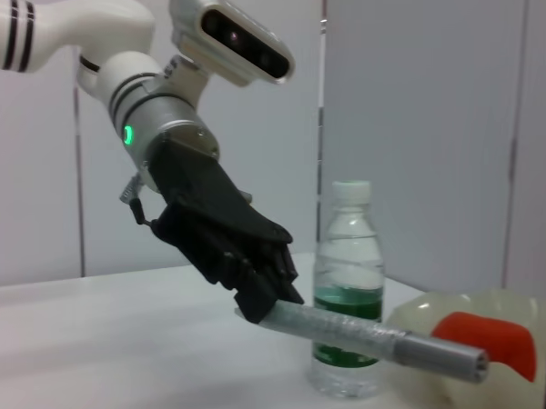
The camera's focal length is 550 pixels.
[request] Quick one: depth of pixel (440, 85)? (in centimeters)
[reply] 71.8 centimeters
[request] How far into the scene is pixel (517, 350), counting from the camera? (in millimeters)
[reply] 436 millimeters
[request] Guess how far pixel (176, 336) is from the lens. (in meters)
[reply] 0.594 meters
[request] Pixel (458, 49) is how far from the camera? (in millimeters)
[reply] 688 millimeters
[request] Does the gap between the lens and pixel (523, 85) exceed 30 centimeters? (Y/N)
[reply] Y
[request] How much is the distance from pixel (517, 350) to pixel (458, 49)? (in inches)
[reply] 15.7 inches
